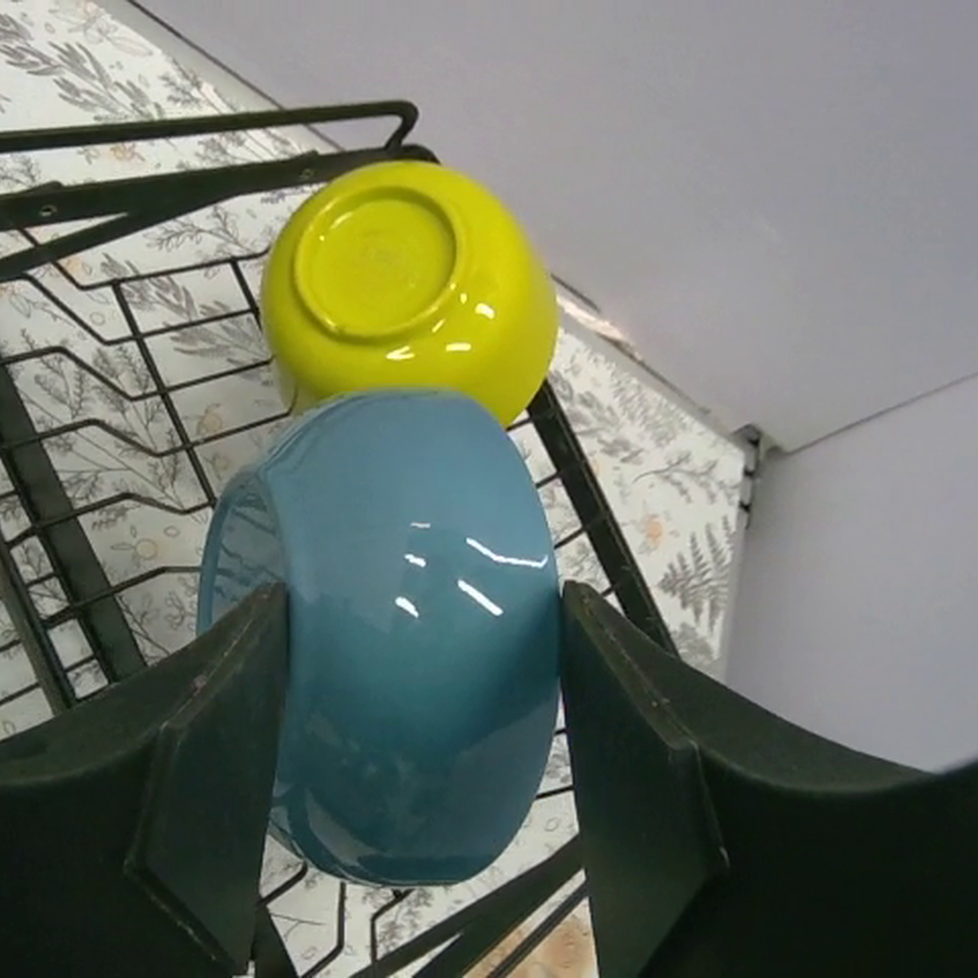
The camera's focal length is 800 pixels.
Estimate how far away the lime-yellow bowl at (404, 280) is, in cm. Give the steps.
True span ≈ 10.1 cm
Edge pixels: (264, 280), (555, 297)
Apparent span = √((555 − 264)² + (297 − 280)²) = 291 px
Depth = focal length × true span ÷ apparent span = 800 × 10.1 ÷ 291 = 27.8 cm
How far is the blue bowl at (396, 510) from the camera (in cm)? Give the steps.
True span ≈ 9.1 cm
Edge pixels: (378, 392), (378, 883)
Apparent span = 883 − 392 = 491 px
Depth = focal length × true span ÷ apparent span = 800 × 9.1 ÷ 491 = 14.8 cm
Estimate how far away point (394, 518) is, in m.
0.139
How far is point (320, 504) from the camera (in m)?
0.143
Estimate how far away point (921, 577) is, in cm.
46.0
